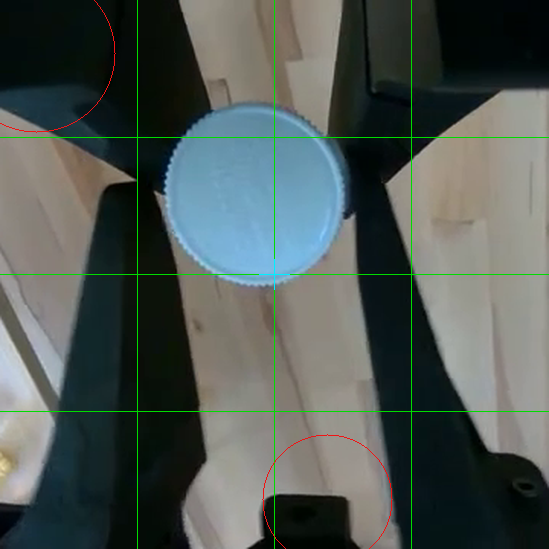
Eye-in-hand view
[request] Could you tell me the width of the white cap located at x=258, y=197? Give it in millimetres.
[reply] 25
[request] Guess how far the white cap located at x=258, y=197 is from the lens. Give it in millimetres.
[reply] 69
